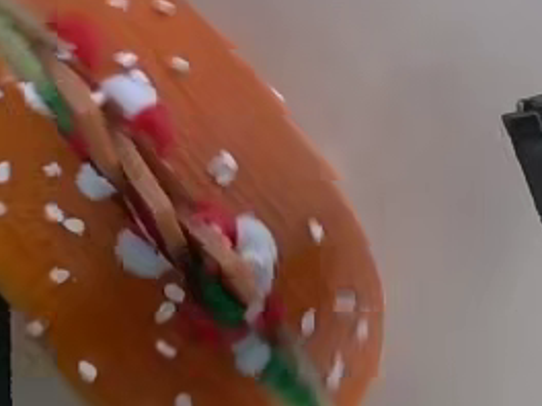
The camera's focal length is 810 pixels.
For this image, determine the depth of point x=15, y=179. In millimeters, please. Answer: 94
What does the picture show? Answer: A close-up of what looks like a toy or model sandwich in an orange-brown bun with white specks, against a plain pale grey surface, with dark gripper parts at the edges.
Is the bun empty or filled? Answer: The bun is filled with green, red, white and tan pieces.
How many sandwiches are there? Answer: Just one.
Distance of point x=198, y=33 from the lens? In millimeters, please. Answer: 111
